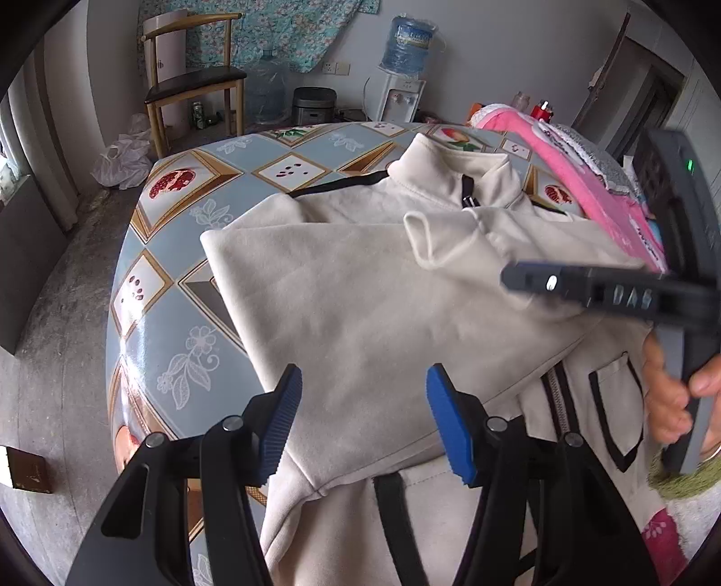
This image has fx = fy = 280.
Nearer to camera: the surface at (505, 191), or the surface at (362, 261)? the surface at (362, 261)
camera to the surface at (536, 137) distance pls 484 mm
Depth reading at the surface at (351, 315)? 177 mm
